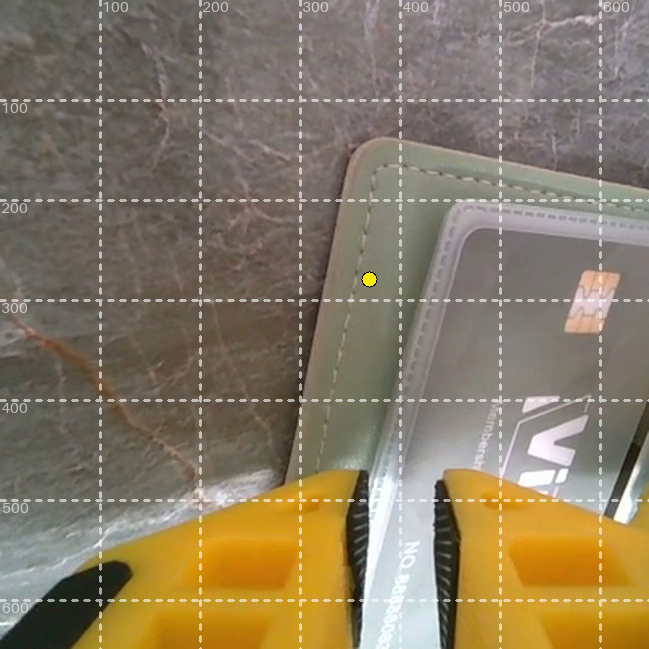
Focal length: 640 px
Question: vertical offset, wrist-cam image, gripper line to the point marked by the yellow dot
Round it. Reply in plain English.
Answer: Shift 3 cm up to line up.

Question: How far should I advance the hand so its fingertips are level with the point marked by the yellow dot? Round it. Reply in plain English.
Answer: Around 1 cm to go.

